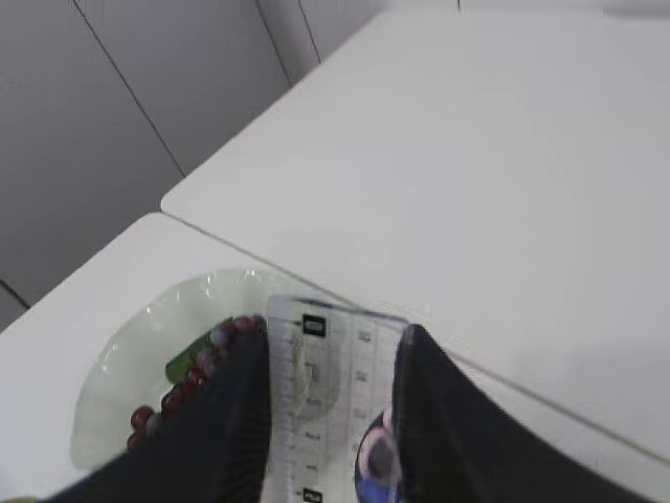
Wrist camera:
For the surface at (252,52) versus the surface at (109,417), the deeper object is the surface at (252,52).
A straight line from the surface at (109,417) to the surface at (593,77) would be 675 mm long.
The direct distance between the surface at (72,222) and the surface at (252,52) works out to 614 mm.
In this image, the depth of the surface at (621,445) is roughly 350 mm.
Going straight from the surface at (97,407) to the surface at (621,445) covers 424 mm.
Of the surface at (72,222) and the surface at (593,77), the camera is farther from the surface at (72,222).
